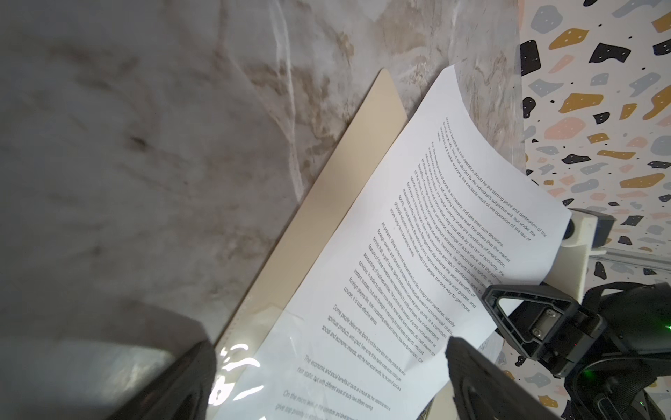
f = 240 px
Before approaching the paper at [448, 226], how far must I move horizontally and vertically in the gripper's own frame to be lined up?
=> Right by 0.121 meters and down by 0.023 meters.
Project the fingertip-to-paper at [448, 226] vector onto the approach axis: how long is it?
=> 0.147 meters.
